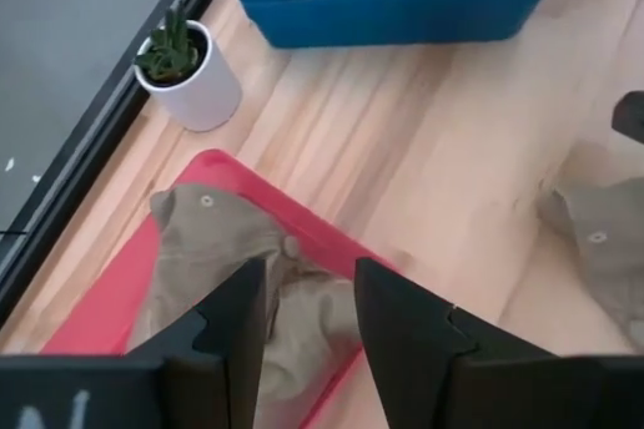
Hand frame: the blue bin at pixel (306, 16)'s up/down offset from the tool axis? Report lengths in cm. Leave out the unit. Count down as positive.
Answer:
-9.4
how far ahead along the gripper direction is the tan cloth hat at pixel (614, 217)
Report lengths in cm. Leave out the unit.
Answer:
13.7
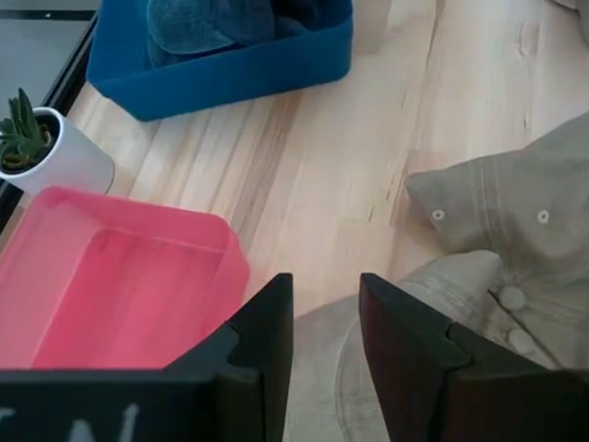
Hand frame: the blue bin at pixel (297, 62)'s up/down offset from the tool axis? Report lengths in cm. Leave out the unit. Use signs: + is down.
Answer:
-7.2
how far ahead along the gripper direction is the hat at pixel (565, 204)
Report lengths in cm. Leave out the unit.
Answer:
13.3
